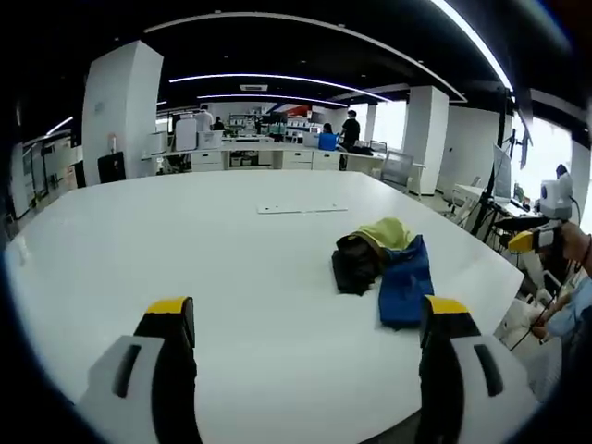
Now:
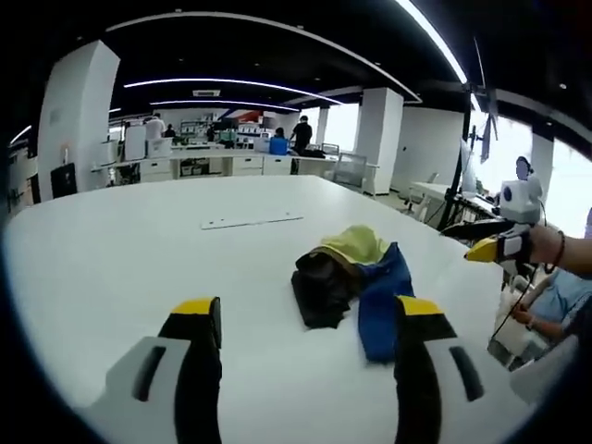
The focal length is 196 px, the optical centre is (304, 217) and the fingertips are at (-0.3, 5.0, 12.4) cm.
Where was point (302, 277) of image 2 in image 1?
[341, 253]
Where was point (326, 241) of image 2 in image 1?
[363, 228]
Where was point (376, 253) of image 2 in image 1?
[402, 242]
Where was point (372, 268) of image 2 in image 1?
[396, 253]
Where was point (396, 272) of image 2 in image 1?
[417, 259]
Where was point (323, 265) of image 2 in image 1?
[358, 245]
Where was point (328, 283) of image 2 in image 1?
[360, 260]
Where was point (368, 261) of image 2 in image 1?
[395, 247]
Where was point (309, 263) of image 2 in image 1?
[347, 242]
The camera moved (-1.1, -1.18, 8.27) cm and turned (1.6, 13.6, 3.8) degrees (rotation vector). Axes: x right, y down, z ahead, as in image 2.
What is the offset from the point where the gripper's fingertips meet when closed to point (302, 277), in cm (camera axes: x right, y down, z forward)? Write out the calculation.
Same point in image 1: (341, 253)
Lens distortion: small
Without the rotation = (341, 253) rotated by (-1.6, -13.6, -3.8) degrees = (297, 257)
Disparity in y = 257 − 277 = -20 px
Pixels from centre = 257 − 217 = 40 px
Depth = (focal length × move down − pixels from centre × move ahead) ÷ disparity = (196 × (-1.18) − 40 × 8.27) ÷ (-20) = (-231.28 − 330.8) ÷ (-20) = -562.08 ÷ (-20) = 28.1 cm
Right of the camera ≈ -0.3 cm
Down from the camera ≈ 8.8 cm
From the fingertips = (right, down, depth) − fingertips = (-0.3, 8.8, 28.1) − (-0.3, 5.0, 12.4) = (0.0, 3.8, 15.7) cm
Is that point where the fingertips would close? no
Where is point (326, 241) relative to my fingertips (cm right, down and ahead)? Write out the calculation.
Same point in image 1: (363, 228)
Lens distortion: too large to triangulate
Estimated depth ≈ 34.3 cm
Right of the camera = (x − centre x) × depth ÷ focal length = (326 − 304) × 34.3 ÷ 196 = 3.8 cm
Down from the camera = (y − centre y) × depth ÷ focal length = (241 − 217) × 34.3 ÷ 196 = 4.2 cm
From the fingertips = (right, down, depth) − fingertips = (3.8, 4.2, 34.3) − (-0.3, 5.0, 12.4) = (4.1, -0.8, 21.9) cm
Is that point where the fingertips would close? no
